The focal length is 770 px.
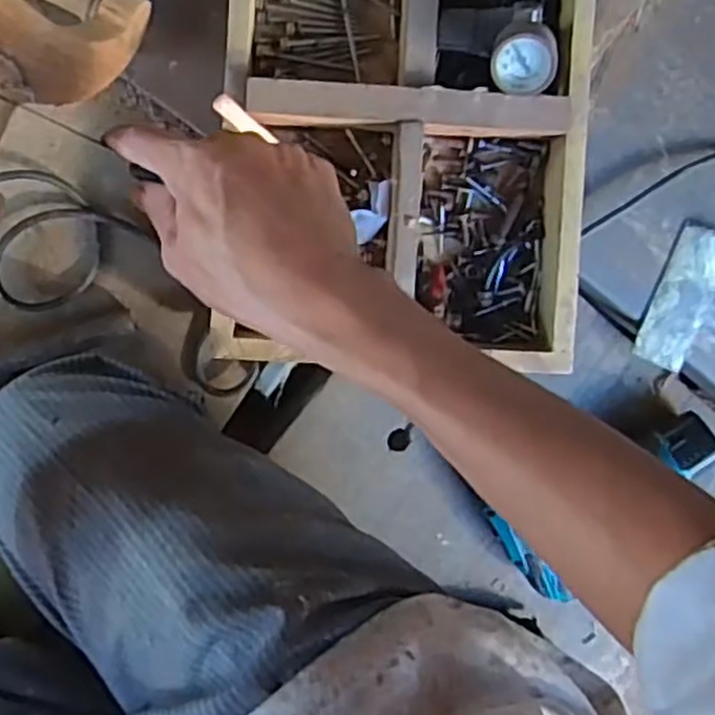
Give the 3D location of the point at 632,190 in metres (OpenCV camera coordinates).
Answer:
(0.221, -0.137, 0.604)

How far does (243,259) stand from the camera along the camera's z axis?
0.32 metres

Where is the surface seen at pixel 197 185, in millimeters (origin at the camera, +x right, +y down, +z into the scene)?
(-69, -76, 328)

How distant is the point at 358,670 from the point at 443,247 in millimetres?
290

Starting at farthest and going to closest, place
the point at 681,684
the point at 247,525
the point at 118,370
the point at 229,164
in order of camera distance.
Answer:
the point at 118,370 → the point at 247,525 → the point at 229,164 → the point at 681,684

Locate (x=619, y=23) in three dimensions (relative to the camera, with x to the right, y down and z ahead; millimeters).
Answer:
(203, -260, 566)

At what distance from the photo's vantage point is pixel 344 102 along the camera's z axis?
1.647 feet

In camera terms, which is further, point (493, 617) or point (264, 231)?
point (493, 617)

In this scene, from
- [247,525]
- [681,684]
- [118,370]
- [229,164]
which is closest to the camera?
[681,684]

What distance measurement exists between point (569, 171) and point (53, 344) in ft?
1.29

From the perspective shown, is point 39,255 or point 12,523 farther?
point 39,255

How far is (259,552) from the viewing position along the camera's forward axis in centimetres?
44.5

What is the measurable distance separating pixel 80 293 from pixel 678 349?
478mm

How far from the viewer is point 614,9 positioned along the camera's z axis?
0.56 metres

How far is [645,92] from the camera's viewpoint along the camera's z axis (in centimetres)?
59.7

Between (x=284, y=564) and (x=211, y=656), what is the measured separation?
0.06m

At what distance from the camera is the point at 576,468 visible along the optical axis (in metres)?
0.31

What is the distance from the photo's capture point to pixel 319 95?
50.1 cm

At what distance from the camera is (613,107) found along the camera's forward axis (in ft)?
1.95

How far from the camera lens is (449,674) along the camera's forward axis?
0.44 m

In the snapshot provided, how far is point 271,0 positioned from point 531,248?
0.27 meters

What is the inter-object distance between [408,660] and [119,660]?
6.77 inches
